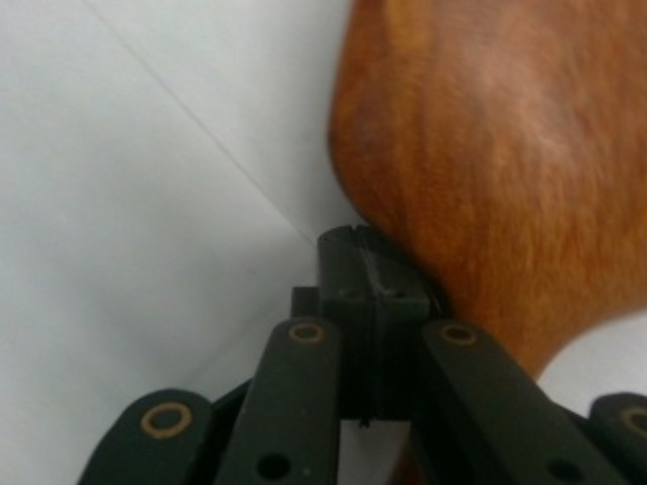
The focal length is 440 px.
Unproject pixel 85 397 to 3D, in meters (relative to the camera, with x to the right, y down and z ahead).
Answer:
(-0.064, 0.042, 0.117)

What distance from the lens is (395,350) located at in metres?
0.077

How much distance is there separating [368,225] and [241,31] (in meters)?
0.063

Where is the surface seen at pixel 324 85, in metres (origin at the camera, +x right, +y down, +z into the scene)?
(0.000, -0.041, 0.114)

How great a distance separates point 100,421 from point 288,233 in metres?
0.072

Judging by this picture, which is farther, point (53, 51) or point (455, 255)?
point (53, 51)

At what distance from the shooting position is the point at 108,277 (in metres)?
0.117

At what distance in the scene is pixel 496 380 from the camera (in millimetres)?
61

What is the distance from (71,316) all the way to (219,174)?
2.19 inches

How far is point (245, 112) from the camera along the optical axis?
115mm

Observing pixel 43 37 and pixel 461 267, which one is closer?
pixel 461 267

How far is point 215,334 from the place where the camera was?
0.115 metres

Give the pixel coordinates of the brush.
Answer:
(542,152)

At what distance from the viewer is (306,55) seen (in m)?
0.114

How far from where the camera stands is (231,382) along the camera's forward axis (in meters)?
0.115

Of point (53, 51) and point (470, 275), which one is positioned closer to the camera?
point (470, 275)

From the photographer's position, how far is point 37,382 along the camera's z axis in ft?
0.387
